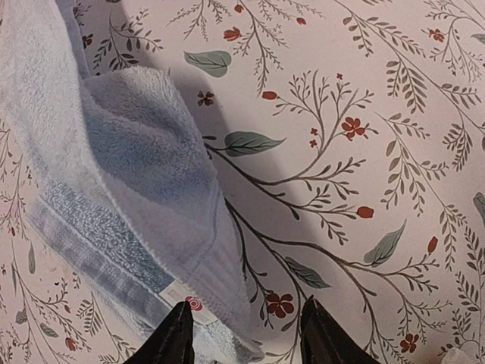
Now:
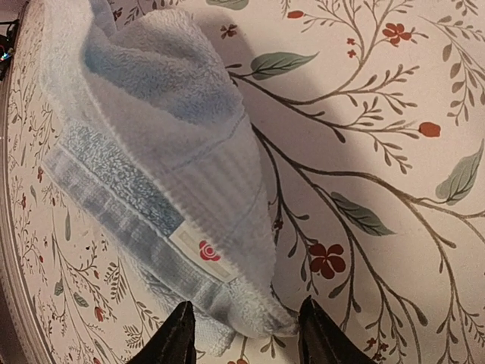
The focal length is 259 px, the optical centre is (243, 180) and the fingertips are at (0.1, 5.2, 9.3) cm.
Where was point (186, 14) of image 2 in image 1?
[171, 82]
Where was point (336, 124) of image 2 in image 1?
[293, 204]
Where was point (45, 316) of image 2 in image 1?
[3, 342]
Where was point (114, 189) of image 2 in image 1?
[108, 255]
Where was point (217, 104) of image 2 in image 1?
[196, 179]
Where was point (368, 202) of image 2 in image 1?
[313, 265]
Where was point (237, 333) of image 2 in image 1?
[213, 361]
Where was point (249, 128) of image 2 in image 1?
[224, 205]
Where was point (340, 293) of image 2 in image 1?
[290, 327]
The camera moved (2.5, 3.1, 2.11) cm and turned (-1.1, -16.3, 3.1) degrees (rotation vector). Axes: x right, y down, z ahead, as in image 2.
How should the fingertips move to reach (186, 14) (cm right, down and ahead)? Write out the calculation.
In image 1: (171, 82)
Lens distortion: too large to triangulate
Depth by eye: about 11.1 cm
Right of the camera: about -2.9 cm
Down from the camera: about -8.5 cm
From the fingertips = (right, down, depth) - fingertips = (-2.9, -8.5, 11.1) - (0.1, 5.2, 9.3) = (-3.0, -13.7, 1.8) cm
Between the fingers? no
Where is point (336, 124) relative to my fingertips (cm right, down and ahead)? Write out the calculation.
In image 1: (293, 204)
Lens distortion: small
Without the rotation = (293, 204) rotated by (1.1, 16.3, -3.1) degrees = (377, 196)
Shift in y = 196 - 124 = 72 px
Pixels from centre = 196 - 180 = 16 px
Depth = (focal length * move down - pixels from centre * move ahead) / shift = (259 * 3.1 - 16 * 2.11) / 72 = (802.9 - 33.76) / 72 = 769.14 / 72 = 10.7 cm
Right of the camera: about 4.1 cm
Down from the camera: about -2.4 cm
From the fingertips = (right, down, depth) - fingertips = (4.1, -2.4, 10.7) - (0.1, 5.2, 9.3) = (4.0, -7.6, 1.4) cm
Between the fingers? no
